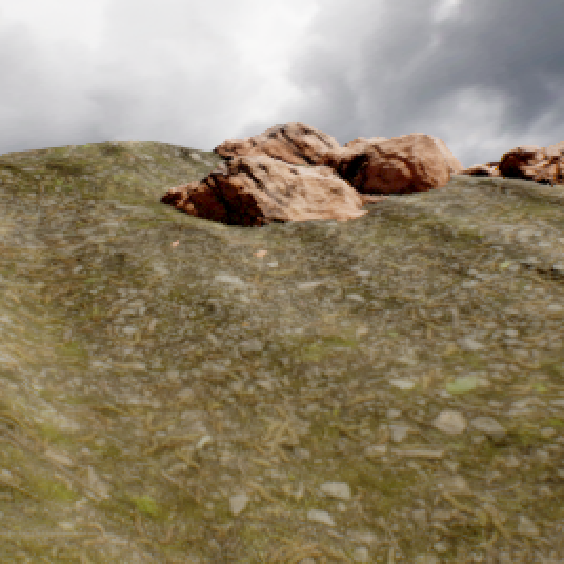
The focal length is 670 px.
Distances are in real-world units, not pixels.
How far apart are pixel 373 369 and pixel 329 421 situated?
4.26 m

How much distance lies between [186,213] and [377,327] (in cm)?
2605

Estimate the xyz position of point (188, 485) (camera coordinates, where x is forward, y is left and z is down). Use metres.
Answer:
(25.92, 3.43, 6.92)

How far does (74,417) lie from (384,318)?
16865 millimetres

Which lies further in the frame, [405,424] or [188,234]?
[188,234]

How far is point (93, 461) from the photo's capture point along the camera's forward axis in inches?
1027

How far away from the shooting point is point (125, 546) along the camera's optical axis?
888 inches

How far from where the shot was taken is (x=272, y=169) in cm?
5948

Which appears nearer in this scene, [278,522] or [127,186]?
[278,522]

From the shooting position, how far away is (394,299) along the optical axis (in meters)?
39.4

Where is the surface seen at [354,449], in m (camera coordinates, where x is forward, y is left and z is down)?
(27.72, -2.67, 6.03)

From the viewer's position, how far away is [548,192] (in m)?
51.4

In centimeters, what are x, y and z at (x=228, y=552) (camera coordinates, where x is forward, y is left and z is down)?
(2297, 175, 803)

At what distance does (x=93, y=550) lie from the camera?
21.9 m

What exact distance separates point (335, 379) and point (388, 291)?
33.2 feet

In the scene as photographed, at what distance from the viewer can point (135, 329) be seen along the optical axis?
3740cm

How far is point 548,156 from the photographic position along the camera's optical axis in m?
61.0

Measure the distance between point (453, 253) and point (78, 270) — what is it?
2448 cm

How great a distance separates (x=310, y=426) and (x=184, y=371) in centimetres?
727

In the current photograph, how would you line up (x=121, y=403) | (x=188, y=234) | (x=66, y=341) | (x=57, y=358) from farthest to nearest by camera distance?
1. (x=188, y=234)
2. (x=66, y=341)
3. (x=57, y=358)
4. (x=121, y=403)

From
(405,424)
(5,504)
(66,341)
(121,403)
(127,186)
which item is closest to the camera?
(5,504)

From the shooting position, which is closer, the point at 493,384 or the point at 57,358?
the point at 493,384

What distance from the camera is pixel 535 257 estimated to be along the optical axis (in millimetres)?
40456
